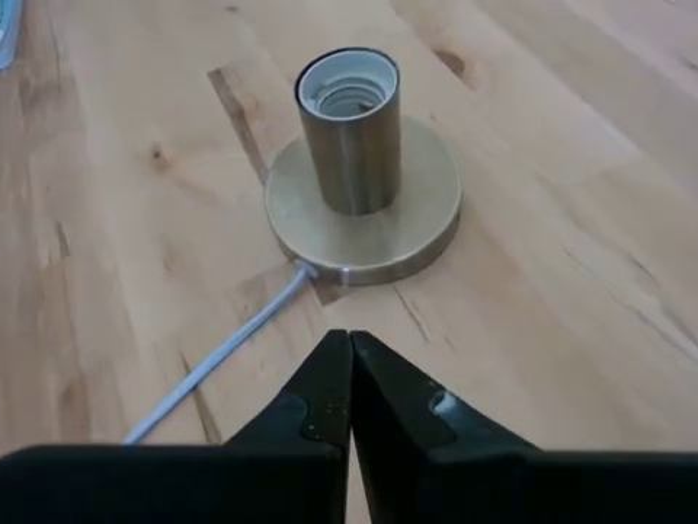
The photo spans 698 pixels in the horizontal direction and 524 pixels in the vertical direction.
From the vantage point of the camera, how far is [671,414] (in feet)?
0.607

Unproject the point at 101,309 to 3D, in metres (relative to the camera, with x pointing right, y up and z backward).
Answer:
(-0.128, -0.024, -0.231)

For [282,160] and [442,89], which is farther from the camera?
[442,89]

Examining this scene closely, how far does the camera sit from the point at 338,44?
31.2 cm

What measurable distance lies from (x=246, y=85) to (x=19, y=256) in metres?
0.174

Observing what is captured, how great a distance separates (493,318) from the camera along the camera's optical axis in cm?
21.0

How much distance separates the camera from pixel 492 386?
195 mm

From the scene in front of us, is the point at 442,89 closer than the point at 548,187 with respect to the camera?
No

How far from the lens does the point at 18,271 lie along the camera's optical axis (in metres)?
0.249

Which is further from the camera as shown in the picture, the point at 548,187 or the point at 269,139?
the point at 269,139

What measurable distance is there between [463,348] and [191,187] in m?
0.172

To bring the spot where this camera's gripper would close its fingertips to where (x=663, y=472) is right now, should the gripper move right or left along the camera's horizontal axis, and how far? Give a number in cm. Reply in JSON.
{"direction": "right", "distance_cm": 2.3}

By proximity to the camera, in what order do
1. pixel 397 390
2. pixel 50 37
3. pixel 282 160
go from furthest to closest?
pixel 50 37 > pixel 282 160 > pixel 397 390

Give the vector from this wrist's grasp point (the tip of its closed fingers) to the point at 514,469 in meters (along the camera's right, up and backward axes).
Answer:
(0.014, 0.002, 0.069)

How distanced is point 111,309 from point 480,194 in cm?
19.6

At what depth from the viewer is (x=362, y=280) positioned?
0.726ft

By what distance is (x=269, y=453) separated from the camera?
1.33 inches

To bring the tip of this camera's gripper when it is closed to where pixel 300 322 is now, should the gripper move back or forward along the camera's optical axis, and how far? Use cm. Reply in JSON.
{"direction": "forward", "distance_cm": 10.8}

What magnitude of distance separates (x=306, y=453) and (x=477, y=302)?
0.622 ft

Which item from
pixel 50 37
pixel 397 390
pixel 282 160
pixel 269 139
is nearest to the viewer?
pixel 397 390

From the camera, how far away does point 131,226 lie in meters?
0.256

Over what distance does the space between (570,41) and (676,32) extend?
0.054 m

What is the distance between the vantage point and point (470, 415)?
68mm

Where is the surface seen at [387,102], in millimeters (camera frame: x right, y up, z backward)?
(14, 59, -177)

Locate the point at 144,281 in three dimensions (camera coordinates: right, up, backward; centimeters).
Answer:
(-10.7, -1.0, -23.7)

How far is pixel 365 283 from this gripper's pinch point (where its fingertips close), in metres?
0.113

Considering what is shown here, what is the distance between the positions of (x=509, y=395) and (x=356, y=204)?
104mm
